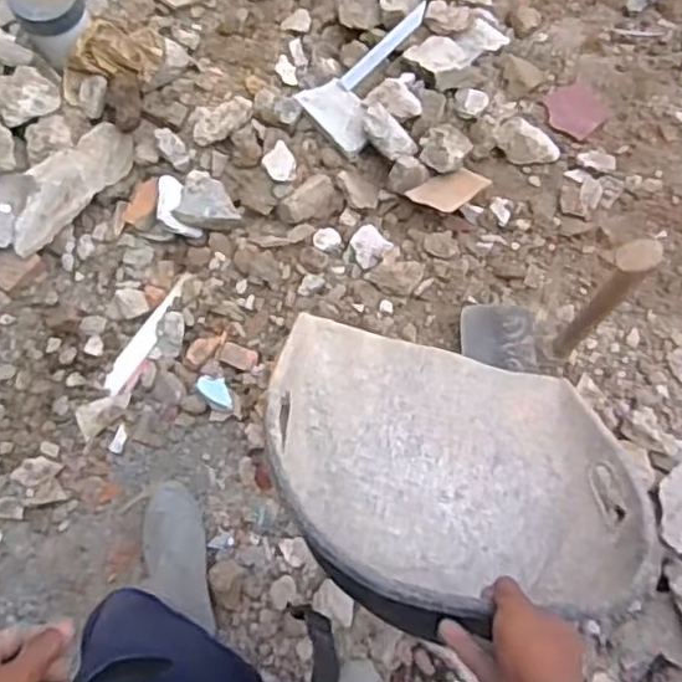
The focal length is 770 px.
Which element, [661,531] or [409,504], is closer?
[409,504]

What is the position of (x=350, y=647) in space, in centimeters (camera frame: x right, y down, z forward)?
(1.6, 48.7, 132.5)

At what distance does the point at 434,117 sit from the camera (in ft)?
4.889

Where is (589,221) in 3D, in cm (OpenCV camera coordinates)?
(48.0, -23.5, 146.8)

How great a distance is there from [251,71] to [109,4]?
31.1 cm

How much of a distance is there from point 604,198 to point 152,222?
2.935ft

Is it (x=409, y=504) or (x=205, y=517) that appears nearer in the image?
(x=409, y=504)

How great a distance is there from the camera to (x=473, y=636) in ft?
2.092

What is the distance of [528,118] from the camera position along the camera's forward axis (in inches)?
58.94

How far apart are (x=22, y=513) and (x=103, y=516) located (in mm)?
139

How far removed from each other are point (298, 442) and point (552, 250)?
2.709 ft

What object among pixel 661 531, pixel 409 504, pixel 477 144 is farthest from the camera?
pixel 477 144

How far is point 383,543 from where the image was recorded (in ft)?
2.665

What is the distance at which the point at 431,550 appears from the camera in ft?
2.708

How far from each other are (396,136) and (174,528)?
80.5 cm

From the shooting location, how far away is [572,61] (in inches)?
60.98

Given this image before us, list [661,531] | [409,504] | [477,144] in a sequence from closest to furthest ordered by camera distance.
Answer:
[409,504] → [661,531] → [477,144]

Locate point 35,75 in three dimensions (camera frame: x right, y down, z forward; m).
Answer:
(-0.551, -0.480, 1.325)

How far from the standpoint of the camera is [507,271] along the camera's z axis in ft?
4.752

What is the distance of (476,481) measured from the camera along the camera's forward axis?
2.935 ft

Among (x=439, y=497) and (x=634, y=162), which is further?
(x=634, y=162)

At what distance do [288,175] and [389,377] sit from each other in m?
0.614

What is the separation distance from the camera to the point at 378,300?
1407 millimetres
